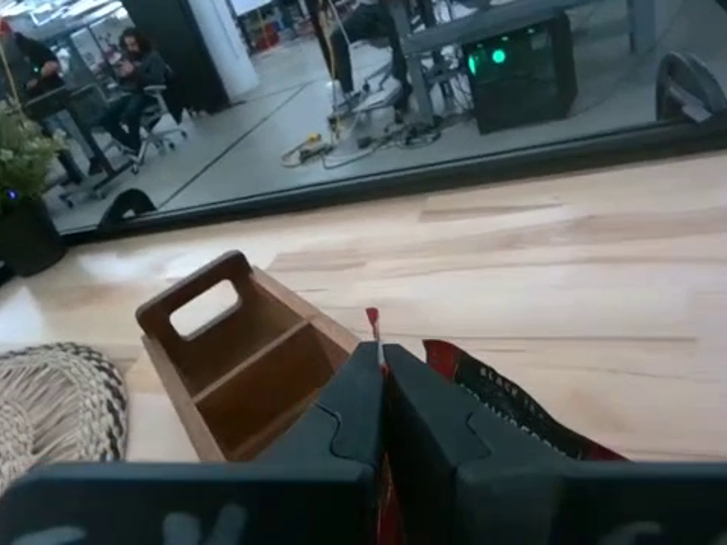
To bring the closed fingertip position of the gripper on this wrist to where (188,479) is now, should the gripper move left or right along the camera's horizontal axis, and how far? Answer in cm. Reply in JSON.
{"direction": "left", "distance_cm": 1.6}

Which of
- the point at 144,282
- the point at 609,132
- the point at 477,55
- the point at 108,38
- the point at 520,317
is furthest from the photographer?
the point at 108,38

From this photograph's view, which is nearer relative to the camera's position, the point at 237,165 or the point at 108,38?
the point at 237,165

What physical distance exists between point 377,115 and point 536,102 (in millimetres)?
1271

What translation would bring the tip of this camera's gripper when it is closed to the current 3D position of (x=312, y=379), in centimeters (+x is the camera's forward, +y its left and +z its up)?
(12.8, 2.9, -3.3)

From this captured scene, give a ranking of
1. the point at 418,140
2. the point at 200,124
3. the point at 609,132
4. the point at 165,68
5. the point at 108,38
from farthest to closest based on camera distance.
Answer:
the point at 200,124
the point at 165,68
the point at 108,38
the point at 418,140
the point at 609,132

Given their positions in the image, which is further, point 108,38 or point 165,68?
point 165,68

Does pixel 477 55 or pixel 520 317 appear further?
pixel 477 55

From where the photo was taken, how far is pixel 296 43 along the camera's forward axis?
5026 millimetres

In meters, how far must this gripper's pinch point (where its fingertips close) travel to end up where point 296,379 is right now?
0.132

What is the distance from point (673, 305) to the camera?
23.7 cm

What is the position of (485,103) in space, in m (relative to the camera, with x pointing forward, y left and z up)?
(2.706, -0.655, 0.912)

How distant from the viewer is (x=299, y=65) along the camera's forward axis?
492.4 cm

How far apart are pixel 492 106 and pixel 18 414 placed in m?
2.737

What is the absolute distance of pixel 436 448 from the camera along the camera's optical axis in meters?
0.066

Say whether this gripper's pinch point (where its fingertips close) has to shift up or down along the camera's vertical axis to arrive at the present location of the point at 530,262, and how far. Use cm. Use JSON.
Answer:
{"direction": "up", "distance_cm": 2.5}

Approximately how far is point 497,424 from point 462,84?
10.397 feet

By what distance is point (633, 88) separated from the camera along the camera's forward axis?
8.583 ft

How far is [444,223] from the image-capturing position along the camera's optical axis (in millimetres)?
366

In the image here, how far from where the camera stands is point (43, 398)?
13.02 inches

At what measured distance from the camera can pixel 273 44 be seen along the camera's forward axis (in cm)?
502.6

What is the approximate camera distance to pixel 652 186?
321 mm

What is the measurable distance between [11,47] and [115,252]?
4494 mm

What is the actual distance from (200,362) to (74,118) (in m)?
4.770

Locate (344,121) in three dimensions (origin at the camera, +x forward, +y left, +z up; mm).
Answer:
(3607, 142, 1101)

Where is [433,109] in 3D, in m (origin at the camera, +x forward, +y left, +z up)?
(3.201, -0.448, 1.045)

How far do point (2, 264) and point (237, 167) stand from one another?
130.36 inches
